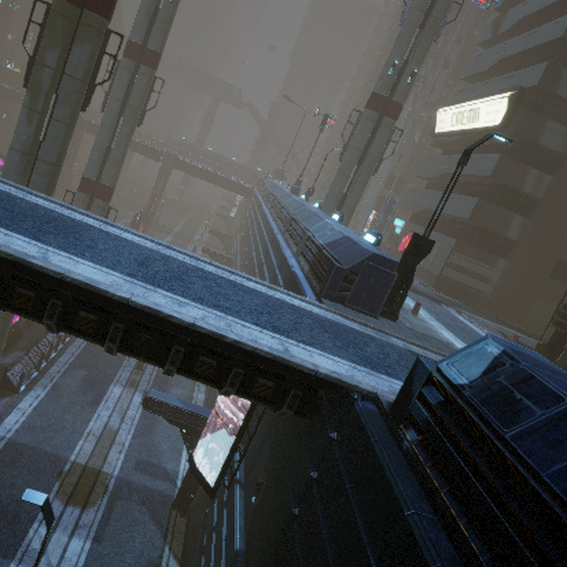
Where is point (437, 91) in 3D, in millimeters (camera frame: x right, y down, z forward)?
(18398, -23497, 53375)

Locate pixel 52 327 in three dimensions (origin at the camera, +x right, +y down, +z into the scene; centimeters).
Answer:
(-483, 89, 884)

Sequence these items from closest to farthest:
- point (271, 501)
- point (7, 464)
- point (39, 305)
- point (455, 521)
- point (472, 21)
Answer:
1. point (455, 521)
2. point (39, 305)
3. point (271, 501)
4. point (7, 464)
5. point (472, 21)

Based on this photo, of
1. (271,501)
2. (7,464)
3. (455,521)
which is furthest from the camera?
(7,464)

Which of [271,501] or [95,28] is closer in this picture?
[271,501]

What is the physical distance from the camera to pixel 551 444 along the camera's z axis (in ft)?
17.8

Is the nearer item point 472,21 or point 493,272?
point 493,272

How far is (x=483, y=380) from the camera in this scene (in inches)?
265

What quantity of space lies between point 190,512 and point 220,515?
6636 mm

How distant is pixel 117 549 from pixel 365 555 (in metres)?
14.2

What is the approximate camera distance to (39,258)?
766 centimetres

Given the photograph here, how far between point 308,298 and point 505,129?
73.5 feet

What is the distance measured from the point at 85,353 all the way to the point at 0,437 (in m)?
9.02

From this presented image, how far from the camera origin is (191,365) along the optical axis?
369 inches

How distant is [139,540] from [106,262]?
45.5 feet

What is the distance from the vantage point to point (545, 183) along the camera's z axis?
2955 cm

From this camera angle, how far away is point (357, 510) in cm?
731

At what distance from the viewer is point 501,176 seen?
2914cm

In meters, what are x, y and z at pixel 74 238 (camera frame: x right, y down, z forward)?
(-4.79, -1.06, 9.56)

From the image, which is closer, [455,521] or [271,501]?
[455,521]

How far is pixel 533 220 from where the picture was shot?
99.0 feet

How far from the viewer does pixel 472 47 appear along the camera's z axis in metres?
52.4

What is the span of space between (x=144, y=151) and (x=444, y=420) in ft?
197
